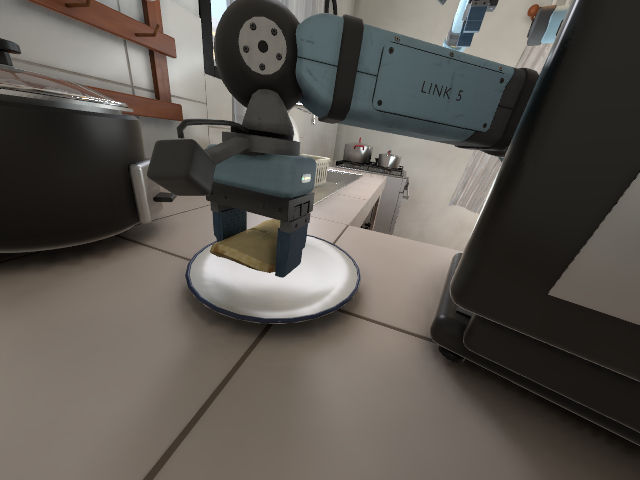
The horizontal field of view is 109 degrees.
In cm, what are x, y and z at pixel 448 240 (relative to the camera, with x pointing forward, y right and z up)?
(241.2, 134.5, -0.5)

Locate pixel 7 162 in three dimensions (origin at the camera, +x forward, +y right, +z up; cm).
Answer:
(22.7, -30.8, 7.6)

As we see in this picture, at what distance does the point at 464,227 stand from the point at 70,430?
2.718 meters

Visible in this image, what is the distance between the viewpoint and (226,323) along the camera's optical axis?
22.9 centimetres

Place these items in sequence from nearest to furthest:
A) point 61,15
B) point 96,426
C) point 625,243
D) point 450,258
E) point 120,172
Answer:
point 625,243
point 96,426
point 120,172
point 450,258
point 61,15

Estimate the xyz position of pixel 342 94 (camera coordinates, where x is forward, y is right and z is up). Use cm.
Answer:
(18.0, 1.8, 11.4)

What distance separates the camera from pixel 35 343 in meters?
0.186

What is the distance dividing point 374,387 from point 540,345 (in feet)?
0.403

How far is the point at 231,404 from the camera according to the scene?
6.41 inches

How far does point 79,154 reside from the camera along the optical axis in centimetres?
26.3

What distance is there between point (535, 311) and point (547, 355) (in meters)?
0.053

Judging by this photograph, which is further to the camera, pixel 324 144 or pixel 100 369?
pixel 324 144

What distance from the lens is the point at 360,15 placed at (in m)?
2.019

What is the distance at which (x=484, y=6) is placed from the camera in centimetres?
60.5

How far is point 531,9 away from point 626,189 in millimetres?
2597

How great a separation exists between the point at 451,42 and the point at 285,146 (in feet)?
3.512

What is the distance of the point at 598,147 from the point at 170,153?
19.9 centimetres

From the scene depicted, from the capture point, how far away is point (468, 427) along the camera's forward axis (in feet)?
0.551

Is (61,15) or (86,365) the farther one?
(61,15)

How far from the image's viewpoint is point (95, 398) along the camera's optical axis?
156 mm

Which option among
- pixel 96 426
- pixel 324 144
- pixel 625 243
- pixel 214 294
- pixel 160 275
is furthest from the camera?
pixel 324 144

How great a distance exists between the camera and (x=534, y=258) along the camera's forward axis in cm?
12.8

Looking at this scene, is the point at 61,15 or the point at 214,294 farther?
the point at 61,15
